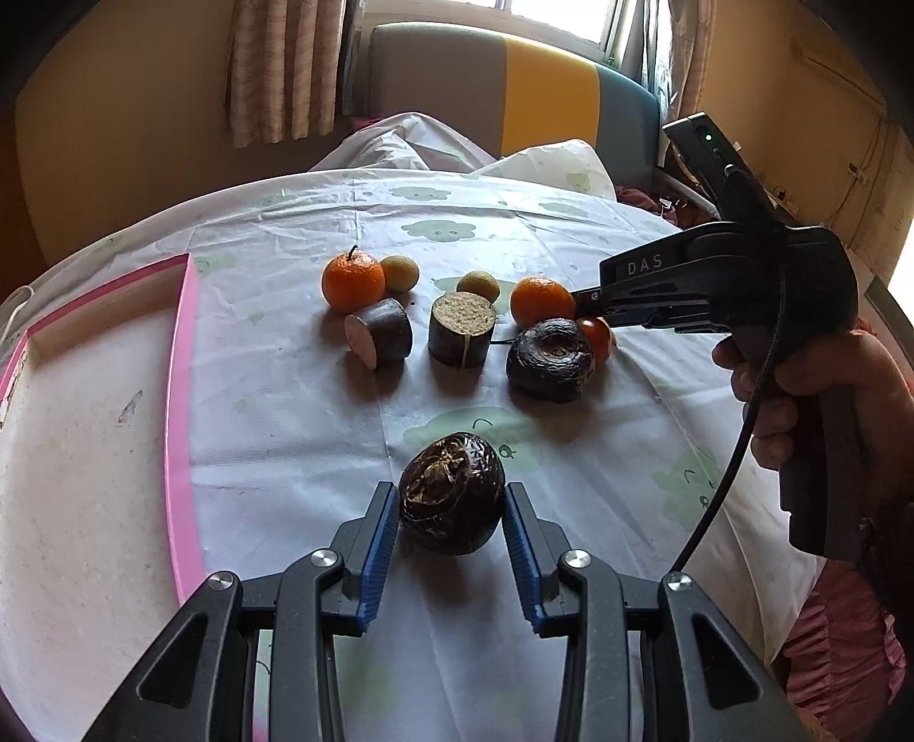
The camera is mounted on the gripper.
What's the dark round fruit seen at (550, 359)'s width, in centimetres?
4.2 centimetres
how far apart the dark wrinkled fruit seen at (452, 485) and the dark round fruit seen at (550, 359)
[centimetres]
9.2 centimetres
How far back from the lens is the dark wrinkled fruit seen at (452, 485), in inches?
4.3 inches
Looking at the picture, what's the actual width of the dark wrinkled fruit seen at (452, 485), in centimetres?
4.0 centimetres
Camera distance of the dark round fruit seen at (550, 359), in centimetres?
17.0 centimetres
